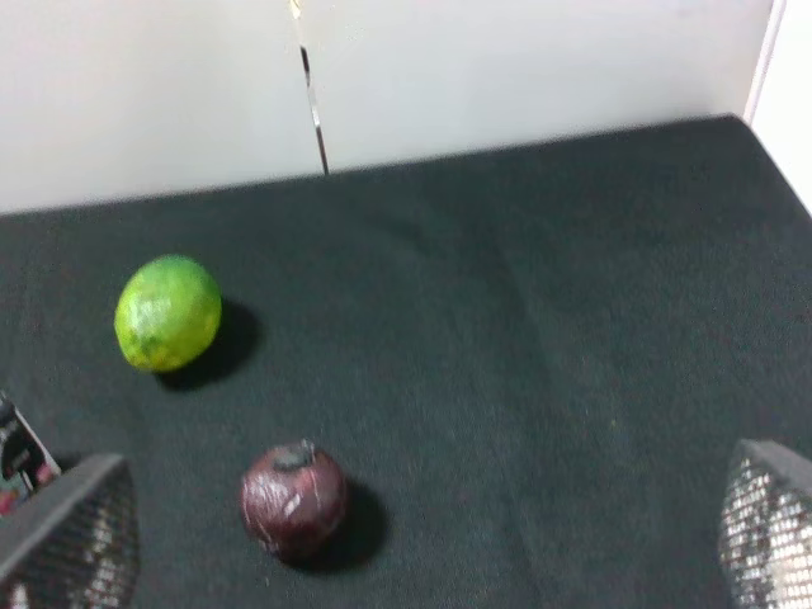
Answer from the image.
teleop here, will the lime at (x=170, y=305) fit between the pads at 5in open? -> Yes.
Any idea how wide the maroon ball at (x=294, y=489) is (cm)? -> 5.5cm.
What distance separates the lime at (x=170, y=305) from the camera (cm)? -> 50.0cm.
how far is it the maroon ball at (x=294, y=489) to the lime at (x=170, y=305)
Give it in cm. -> 16.8cm.
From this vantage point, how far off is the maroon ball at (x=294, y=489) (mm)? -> 401mm.
